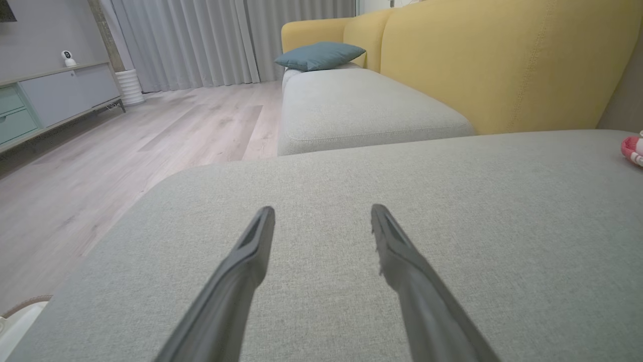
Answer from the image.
What's the range from the camera to the point at (358, 196)? -> It's about 0.33 m away.
How far is the point at (92, 156) from me, looking through this camera? -> Looks like 1.54 m.
Checking: how far is the point at (459, 84) from my camera right now? -> About 0.78 m.
Work out how far the point at (358, 196) is from the point at (392, 46). -> Estimated: 1.32 m.
Is the distance from the camera to the point at (205, 146) smaller than the distance from the camera to the point at (392, 46)? True or false? -> False.
What is the depth value of the point at (85, 99)? -> Maybe 2.00 m.
